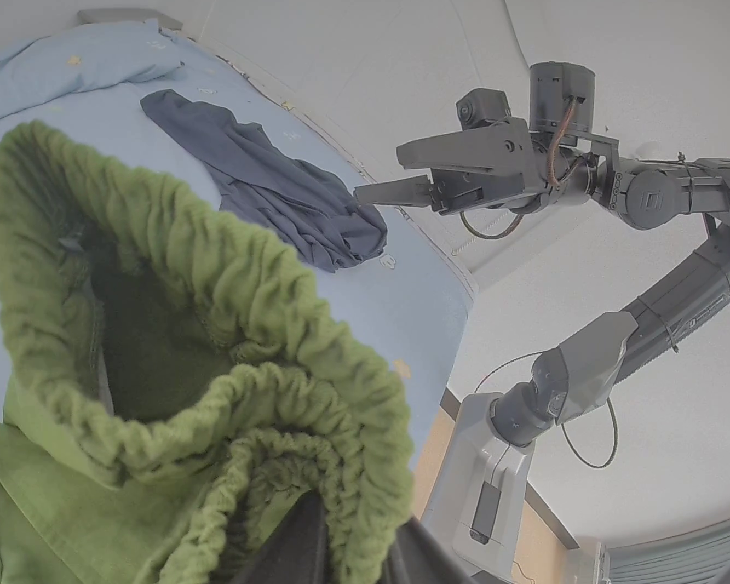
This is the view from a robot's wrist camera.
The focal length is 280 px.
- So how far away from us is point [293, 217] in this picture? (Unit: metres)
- ~0.43 metres
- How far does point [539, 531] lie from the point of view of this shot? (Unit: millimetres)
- ~1084 millimetres
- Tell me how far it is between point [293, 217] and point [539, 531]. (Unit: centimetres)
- ~190 centimetres
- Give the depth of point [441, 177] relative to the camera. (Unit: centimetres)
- ~24 centimetres
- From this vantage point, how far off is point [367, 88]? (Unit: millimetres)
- ~692 millimetres
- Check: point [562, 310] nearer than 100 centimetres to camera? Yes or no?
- Yes
